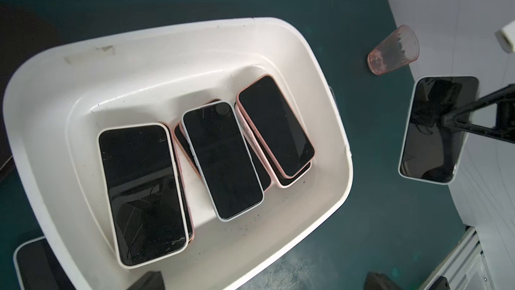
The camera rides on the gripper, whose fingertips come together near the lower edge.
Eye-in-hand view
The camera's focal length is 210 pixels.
The TCP must translate sideways to align with the pink-cased phone at <244, 113>, by 3 cm to the left.
The forward offset of the pink-cased phone at <244, 113> from the gripper's fingertips along the gripper's axis is 25 cm.
Viewed through the wrist-mounted camera, the pink-cased phone at <244, 113> is displaced vertically from the gripper's boresight by 1 cm up.
